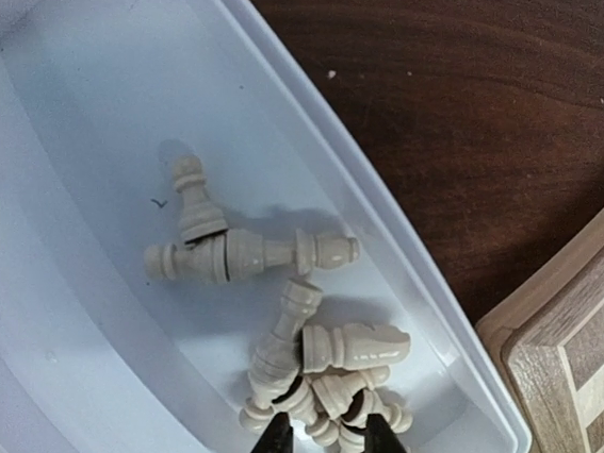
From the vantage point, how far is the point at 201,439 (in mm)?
122

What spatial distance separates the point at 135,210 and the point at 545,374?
0.551ft

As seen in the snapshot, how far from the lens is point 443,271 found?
0.132 m

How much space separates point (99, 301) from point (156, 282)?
0.025 meters

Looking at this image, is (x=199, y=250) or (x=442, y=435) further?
(x=442, y=435)

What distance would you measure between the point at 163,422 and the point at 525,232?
170 mm

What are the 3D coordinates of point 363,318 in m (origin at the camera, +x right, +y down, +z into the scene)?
(0.022, 0.033, 0.125)

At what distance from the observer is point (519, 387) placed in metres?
0.112

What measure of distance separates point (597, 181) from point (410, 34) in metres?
0.118

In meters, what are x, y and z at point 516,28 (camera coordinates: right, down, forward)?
(0.097, -0.094, 0.129)

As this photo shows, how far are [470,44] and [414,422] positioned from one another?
0.162 m

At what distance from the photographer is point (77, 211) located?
0.113 meters

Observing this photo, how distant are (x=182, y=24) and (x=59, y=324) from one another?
0.399 feet

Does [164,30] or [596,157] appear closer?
[164,30]

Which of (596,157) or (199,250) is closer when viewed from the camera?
(199,250)

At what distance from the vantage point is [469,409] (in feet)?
0.430

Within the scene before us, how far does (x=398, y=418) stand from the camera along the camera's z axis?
0.395ft

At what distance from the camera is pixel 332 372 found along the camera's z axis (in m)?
0.118

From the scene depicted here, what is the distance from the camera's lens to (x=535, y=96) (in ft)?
0.431

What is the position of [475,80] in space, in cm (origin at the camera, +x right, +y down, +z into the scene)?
(7.1, -6.2, 12.9)

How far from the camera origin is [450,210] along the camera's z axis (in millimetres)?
130
